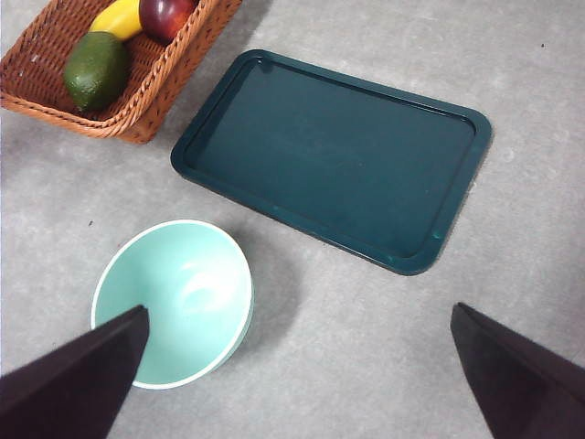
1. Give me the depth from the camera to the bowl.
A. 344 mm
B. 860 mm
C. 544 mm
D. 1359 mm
A
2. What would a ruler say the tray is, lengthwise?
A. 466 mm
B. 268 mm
B
